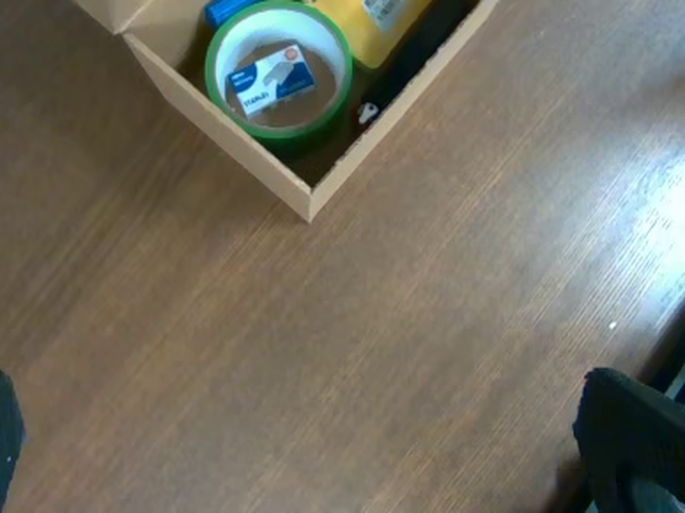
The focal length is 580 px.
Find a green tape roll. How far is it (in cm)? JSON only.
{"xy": [278, 20], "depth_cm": 36.5}
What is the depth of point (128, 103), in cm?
39.9
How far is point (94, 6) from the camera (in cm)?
30.5
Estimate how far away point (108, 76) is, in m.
0.40
